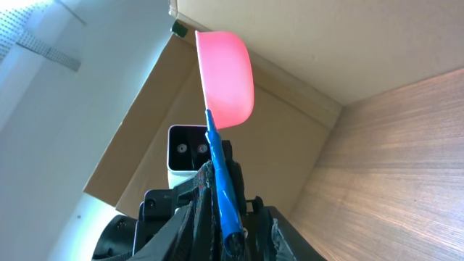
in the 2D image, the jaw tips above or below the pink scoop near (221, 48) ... Below.
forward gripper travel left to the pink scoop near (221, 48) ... 9.8 cm.
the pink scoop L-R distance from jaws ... Left by 0.6 cm.
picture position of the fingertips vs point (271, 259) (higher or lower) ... Higher.
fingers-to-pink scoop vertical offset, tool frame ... Up by 5.5 cm.
